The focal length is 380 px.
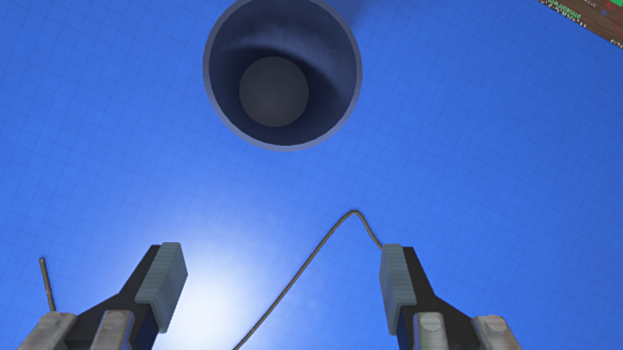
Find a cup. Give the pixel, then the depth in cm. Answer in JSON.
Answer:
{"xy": [282, 72], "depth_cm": 26.6}

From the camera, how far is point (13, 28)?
24.1 cm

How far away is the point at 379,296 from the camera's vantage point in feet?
0.979

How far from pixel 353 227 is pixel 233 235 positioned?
0.091 meters

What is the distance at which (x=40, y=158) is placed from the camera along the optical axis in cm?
25.1

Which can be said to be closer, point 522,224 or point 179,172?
point 179,172

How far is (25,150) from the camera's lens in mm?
249

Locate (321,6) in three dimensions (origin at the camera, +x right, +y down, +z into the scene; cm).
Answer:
(0.5, -8.2, 18.4)

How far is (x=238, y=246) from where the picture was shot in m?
0.277

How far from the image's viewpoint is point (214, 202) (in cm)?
27.1

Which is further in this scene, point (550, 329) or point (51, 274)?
point (550, 329)

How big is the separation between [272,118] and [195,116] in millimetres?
53

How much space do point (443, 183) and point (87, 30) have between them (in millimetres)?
275

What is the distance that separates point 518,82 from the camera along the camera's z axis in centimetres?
30.0

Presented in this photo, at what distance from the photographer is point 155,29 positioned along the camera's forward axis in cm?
25.4

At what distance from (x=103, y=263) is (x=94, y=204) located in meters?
0.042

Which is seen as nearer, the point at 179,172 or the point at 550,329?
the point at 179,172

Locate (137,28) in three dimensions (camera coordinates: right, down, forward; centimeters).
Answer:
(-11.6, -9.8, 25.3)
